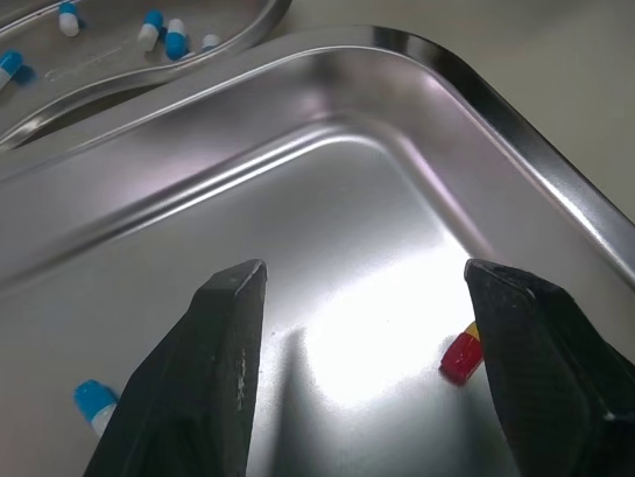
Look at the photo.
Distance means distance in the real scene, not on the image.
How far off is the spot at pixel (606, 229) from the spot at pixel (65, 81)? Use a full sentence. The straight-line distance between the spot at pixel (65, 81) and the spot at pixel (606, 229) is 20.1 centimeters.
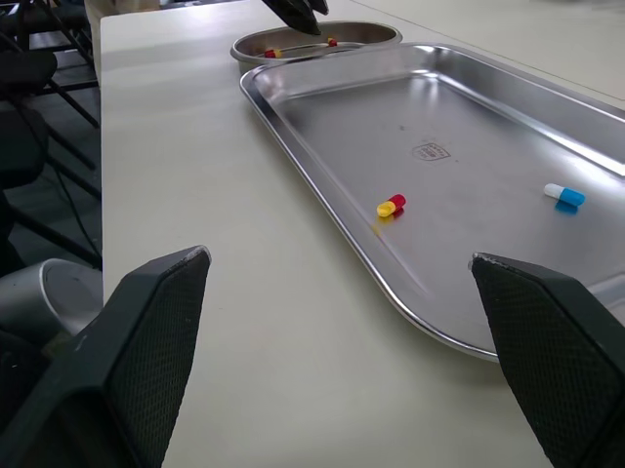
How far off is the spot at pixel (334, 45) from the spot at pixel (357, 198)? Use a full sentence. The straight-line distance between the spot at pixel (357, 198) and the spot at pixel (334, 45) is 28.6 centimeters.
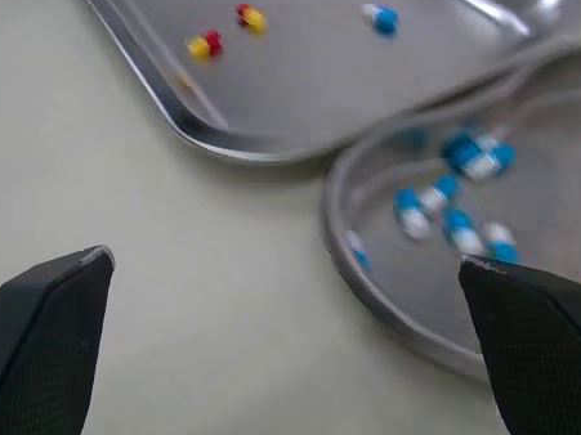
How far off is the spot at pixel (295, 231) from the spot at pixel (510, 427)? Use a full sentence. The straight-line distance between the spot at pixel (510, 427) and the spot at pixel (295, 231) is 11.2 centimeters.
